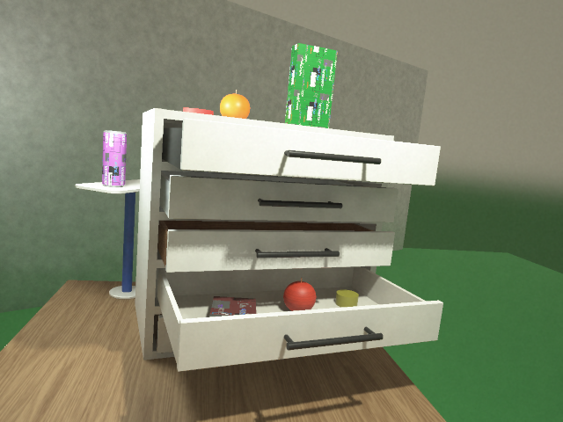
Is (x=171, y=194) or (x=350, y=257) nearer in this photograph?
(x=171, y=194)

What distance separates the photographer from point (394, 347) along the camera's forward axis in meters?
2.939

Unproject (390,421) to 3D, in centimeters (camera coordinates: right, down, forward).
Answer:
(18.3, 35.4, 70.3)

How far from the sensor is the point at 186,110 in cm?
94.4

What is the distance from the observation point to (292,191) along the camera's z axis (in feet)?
2.618

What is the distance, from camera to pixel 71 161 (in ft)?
9.902

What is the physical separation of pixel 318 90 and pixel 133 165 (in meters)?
2.726

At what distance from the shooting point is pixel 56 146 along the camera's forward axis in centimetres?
293.9

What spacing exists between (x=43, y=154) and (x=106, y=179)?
2280 millimetres

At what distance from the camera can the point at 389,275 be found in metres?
4.680

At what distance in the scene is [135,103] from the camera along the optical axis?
3.238 m

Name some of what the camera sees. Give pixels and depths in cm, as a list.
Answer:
- cylinder (347, 298): 88.2 cm

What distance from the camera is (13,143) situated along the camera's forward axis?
2.772 m

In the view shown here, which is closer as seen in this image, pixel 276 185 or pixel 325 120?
pixel 276 185

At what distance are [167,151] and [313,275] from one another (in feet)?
1.451

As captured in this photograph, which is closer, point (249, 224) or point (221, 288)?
point (221, 288)

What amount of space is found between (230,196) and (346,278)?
413mm

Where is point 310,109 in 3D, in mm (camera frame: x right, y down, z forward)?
(63, -217, 894)
